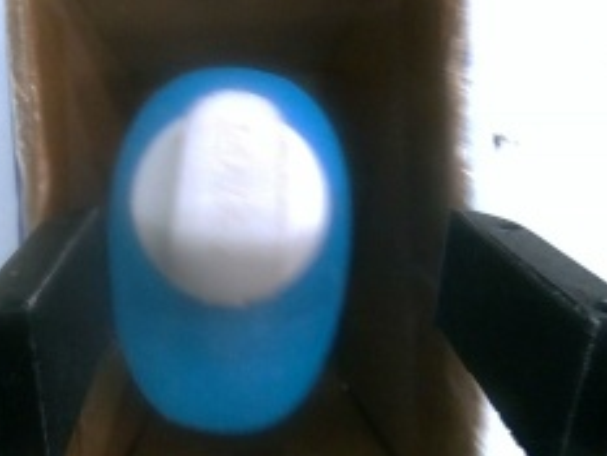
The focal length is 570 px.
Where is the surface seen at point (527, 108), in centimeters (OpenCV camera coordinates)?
(11.1, -6.0, 30.3)

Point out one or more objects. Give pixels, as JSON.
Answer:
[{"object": "white cap", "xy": [227, 238]}]

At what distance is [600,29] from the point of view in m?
0.309

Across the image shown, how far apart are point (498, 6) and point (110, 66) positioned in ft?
0.684

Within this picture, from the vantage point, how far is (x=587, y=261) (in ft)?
0.998

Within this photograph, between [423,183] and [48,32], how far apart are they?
0.323ft

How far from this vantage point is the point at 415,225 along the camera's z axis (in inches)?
5.78

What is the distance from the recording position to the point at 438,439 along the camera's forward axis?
13.9 cm

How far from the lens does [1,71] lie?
0.271 metres

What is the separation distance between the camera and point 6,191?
0.883ft

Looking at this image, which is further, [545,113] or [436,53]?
[545,113]

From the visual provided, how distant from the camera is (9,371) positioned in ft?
0.218

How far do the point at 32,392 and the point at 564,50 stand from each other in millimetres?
310

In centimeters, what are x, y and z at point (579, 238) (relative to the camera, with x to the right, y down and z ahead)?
(13.5, 0.5, 30.4)

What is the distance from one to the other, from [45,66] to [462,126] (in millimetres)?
97

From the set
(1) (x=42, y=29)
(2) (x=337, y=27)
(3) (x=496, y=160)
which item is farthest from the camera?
(3) (x=496, y=160)

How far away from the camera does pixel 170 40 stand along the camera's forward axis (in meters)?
0.193

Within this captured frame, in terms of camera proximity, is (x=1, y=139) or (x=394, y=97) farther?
(x=1, y=139)
